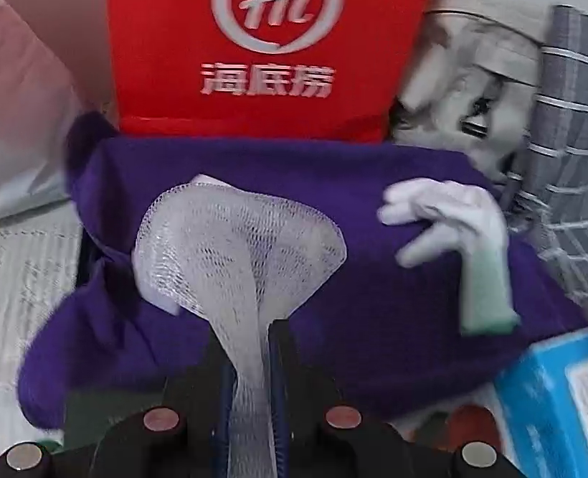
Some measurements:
Please determine whether the spot at (472, 305) is closer to the camera than the spot at (109, 263). Return a boolean.
=> false
Now find how far the spot at (109, 263) is from the spot at (325, 73). Use cm.
=> Roughly 20.4 cm in a straight line.
how far between the spot at (503, 291) and the spot at (82, 191)
Use cm.
=> 31.1 cm
Find the distance between the spot at (357, 91) and the spot at (472, 305). Use cm.
=> Straight line: 18.4 cm.
